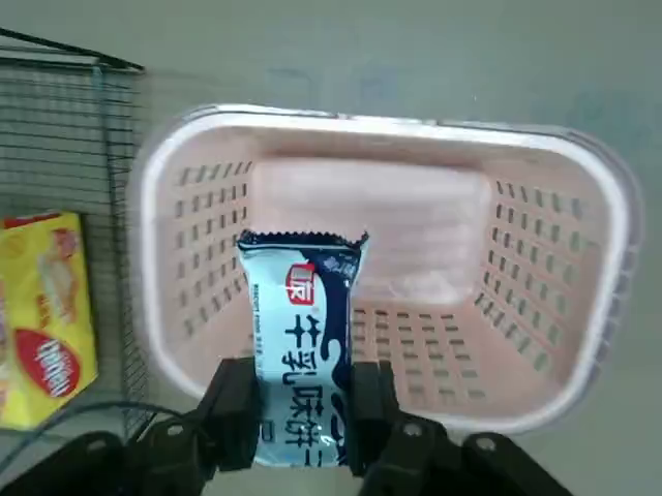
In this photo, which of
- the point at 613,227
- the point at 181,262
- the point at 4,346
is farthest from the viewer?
the point at 4,346

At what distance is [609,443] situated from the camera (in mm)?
457

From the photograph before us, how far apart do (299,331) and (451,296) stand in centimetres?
32.2

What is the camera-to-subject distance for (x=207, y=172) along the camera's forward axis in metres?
0.292

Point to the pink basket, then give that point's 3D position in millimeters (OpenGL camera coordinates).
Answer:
[579, 280], at (156, -18, -252)

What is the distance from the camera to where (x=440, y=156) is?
0.369 m

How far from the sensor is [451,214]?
39.4 cm

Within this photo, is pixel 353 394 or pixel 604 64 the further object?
pixel 604 64

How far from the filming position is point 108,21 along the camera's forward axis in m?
0.374

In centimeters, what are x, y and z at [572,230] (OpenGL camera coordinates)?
(15.6, 1.4, -26.0)

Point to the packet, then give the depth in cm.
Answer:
(302,352), 12.3 cm

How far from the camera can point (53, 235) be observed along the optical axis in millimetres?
386

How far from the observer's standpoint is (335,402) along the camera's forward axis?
0.412 ft

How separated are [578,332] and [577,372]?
1.00 inches

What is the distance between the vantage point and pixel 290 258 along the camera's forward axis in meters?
0.117

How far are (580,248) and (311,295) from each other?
21.1cm

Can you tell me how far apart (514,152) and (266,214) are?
242 millimetres

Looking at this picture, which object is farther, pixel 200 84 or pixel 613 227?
pixel 200 84

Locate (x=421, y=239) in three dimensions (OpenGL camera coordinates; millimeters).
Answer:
(88, 13, -403)
